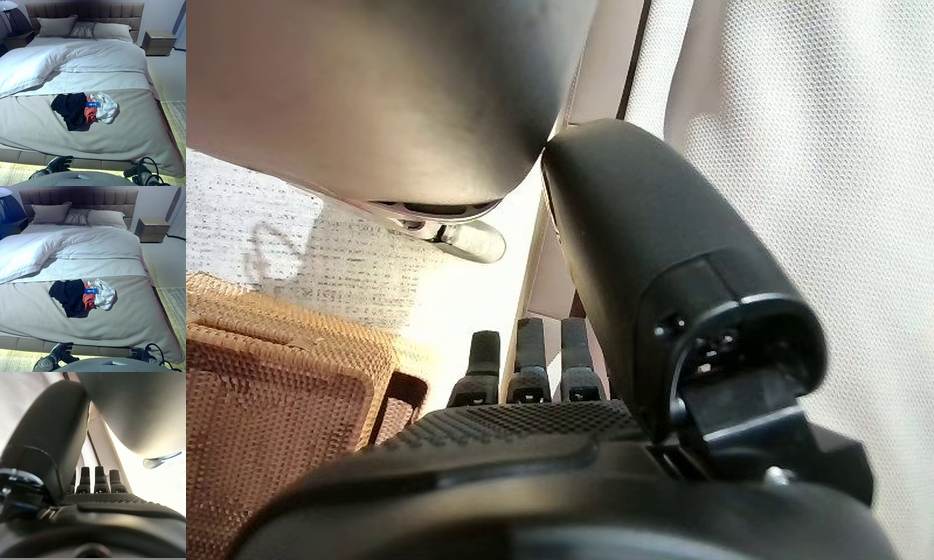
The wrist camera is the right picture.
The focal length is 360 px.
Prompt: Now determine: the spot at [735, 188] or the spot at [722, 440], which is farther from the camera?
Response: The spot at [735, 188]

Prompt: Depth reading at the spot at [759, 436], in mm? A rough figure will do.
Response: Roughly 50 mm

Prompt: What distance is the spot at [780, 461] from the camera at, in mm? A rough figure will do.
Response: Roughly 50 mm

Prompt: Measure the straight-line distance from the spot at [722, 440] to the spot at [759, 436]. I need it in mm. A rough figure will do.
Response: Roughly 5 mm

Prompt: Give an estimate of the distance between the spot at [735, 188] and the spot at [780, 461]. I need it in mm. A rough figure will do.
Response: Roughly 263 mm

